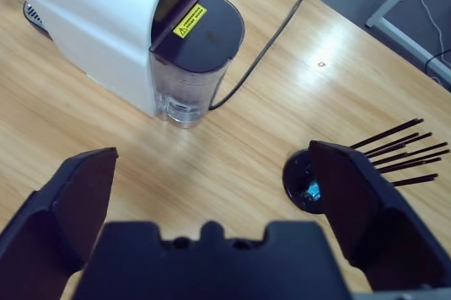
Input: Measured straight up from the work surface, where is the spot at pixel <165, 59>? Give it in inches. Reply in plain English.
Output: Measured up from the work surface, the spot at pixel <165, 59> is at 6.5 in.
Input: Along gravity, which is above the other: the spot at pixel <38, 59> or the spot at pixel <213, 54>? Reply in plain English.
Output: The one that's higher is the spot at pixel <213, 54>.
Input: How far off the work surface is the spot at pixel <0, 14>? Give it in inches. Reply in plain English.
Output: Measured up from the work surface, the spot at pixel <0, 14> is at 0.0 in.
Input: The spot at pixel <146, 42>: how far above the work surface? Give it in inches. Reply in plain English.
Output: Measured up from the work surface, the spot at pixel <146, 42> is at 6.8 in.
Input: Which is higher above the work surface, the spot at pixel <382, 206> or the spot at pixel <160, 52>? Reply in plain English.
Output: Of the spot at pixel <382, 206> and the spot at pixel <160, 52>, the spot at pixel <382, 206> is higher.
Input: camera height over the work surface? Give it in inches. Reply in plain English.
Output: The lens's height over the work surface is 15.2 in.
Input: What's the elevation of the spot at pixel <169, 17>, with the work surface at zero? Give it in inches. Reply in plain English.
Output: Measured up from the work surface, the spot at pixel <169, 17> is at 6.7 in.
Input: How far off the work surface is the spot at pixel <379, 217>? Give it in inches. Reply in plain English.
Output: The spot at pixel <379, 217> is 12.5 in above the work surface.
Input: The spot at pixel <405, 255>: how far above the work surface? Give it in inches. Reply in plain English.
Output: Relative to the work surface, the height of the spot at pixel <405, 255> is 12.7 in.
